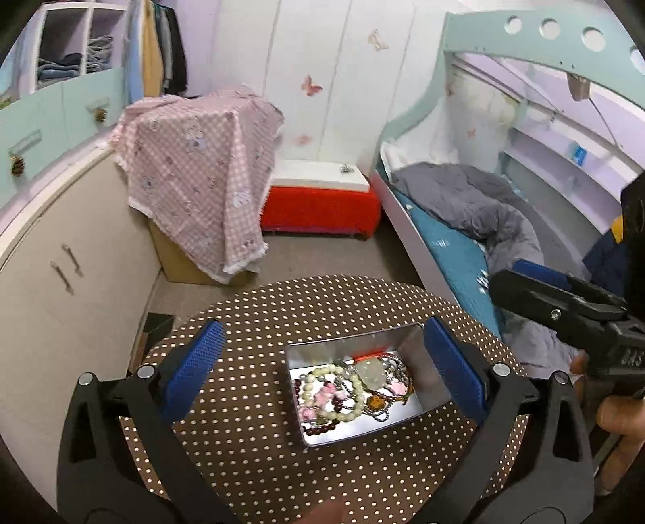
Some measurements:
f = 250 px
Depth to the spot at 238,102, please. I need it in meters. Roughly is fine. I'd say 0.81 meters.
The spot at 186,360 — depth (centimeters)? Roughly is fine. Approximately 8 centimeters.
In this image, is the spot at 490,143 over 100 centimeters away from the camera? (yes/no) yes
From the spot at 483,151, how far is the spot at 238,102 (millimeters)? Somewhere around 1814 millimeters.
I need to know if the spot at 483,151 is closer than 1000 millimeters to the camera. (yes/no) no
